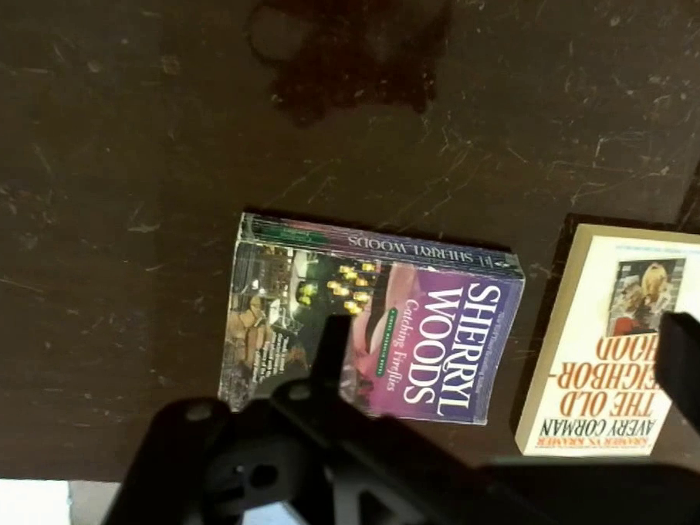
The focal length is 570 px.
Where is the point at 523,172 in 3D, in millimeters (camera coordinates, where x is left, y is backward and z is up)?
(-103, -329, 54)

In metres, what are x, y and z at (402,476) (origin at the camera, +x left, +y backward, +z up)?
(-0.008, -0.084, -0.032)

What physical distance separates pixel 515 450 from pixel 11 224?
367 millimetres

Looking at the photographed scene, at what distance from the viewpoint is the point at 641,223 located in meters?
0.348

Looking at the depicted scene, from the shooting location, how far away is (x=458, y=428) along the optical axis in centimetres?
41.3

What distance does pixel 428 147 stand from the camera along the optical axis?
12.63 inches

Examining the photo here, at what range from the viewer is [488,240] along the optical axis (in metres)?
0.347

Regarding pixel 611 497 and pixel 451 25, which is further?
pixel 451 25

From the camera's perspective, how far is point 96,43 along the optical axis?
0.294 metres

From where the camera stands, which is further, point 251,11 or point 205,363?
point 205,363

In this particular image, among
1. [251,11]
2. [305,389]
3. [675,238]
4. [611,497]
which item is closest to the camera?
[611,497]

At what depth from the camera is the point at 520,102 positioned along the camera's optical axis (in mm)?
312

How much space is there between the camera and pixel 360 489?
0.093 meters

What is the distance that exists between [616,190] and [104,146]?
0.969ft

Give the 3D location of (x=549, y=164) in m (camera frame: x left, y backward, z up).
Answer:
(-0.119, -0.328, 0.058)

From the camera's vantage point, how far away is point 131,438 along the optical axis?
1.293 feet

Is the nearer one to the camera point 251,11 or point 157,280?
point 251,11

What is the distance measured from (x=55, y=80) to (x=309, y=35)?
0.424ft

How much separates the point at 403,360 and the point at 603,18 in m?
0.222

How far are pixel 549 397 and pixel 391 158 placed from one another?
0.199 metres

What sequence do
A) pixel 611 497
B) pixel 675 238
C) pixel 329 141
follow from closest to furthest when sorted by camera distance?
pixel 611 497 < pixel 329 141 < pixel 675 238

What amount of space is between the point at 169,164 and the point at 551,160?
217 millimetres

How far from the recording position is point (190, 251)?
33.9 cm
